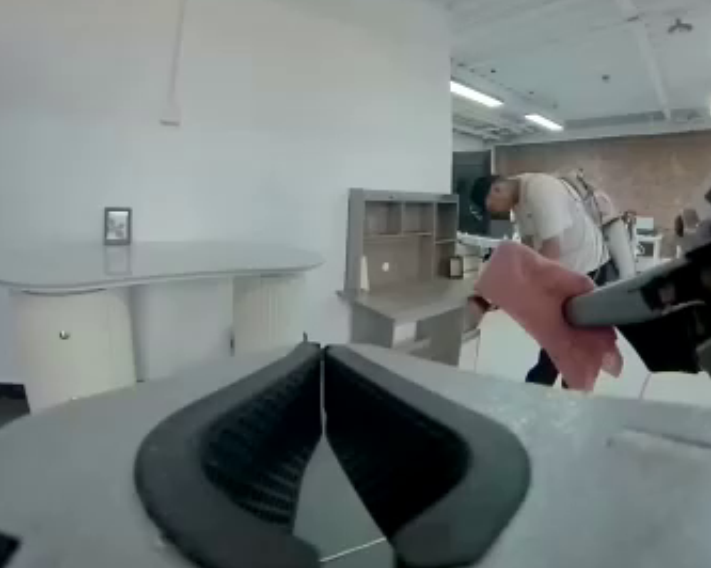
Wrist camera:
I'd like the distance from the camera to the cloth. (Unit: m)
0.26
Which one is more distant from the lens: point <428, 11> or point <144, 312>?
point <428, 11>
